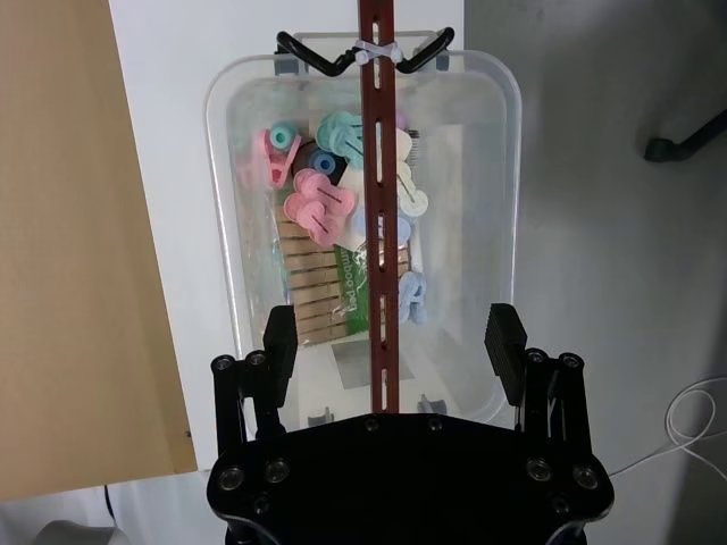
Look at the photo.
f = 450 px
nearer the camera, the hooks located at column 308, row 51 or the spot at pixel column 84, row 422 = the hooks located at column 308, row 51
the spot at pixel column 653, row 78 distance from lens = 108.5 centimeters
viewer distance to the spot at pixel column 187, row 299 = 45.3 centimeters
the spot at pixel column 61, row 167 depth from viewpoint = 41.8 centimeters
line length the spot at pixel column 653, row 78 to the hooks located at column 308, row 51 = 118.3 centimeters
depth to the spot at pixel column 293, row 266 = 40.3 centimeters
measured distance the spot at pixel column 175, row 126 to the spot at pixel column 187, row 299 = 16.8 centimeters
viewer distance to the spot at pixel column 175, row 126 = 39.5 centimeters
